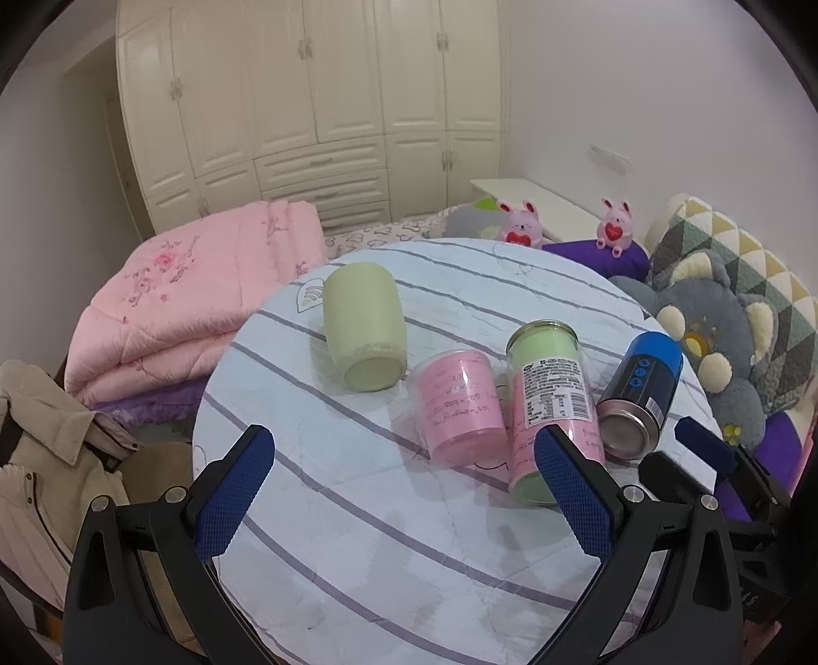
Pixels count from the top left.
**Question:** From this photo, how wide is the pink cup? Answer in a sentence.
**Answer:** The physical width of the pink cup comes out to 6.1 centimetres.

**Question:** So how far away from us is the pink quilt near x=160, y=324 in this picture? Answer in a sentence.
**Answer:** The depth of the pink quilt is 64.2 centimetres.

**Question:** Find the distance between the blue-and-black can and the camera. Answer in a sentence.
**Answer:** The camera's distance to the blue-and-black can comes out to 17.8 centimetres.

